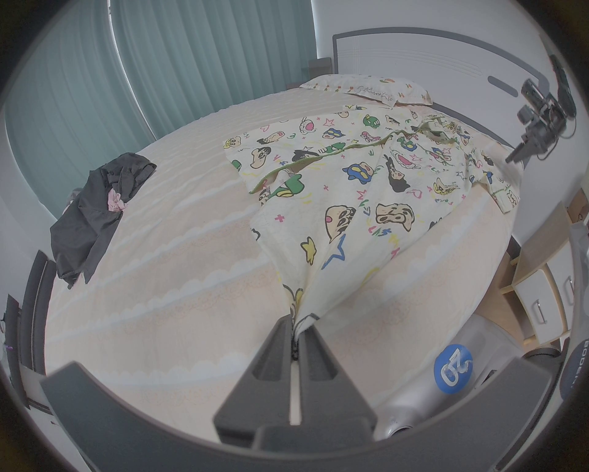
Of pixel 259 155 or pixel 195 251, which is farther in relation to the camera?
pixel 259 155

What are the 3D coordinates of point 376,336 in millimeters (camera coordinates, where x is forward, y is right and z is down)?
(97, 61, 74)

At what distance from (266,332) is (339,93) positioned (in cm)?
98.5

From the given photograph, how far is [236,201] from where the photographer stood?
209 millimetres

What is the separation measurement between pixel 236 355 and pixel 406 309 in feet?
0.452

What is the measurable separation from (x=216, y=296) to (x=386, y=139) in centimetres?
35.2

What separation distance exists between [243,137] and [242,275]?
33.4 cm

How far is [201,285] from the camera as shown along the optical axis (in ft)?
0.458

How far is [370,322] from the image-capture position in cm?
10.2

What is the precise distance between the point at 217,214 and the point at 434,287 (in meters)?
0.255

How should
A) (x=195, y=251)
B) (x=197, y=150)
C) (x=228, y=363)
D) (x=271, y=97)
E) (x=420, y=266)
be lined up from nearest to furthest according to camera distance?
(x=228, y=363) → (x=420, y=266) → (x=195, y=251) → (x=197, y=150) → (x=271, y=97)

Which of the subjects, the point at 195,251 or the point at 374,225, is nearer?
the point at 374,225

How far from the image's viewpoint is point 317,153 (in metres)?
0.227

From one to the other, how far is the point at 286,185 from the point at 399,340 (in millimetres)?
170

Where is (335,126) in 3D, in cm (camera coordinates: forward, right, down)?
(30.6, 9.3, -24.3)

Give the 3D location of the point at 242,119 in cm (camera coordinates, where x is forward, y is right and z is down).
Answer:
(51.2, -19.7, -44.5)

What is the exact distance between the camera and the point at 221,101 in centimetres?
104.3

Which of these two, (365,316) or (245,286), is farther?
(245,286)

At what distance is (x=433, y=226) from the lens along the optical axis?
13.5 centimetres

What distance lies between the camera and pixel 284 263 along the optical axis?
12.1cm

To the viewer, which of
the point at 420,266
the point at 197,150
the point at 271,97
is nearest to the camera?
the point at 420,266

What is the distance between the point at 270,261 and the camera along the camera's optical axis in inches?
5.74

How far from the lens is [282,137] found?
30.6 cm
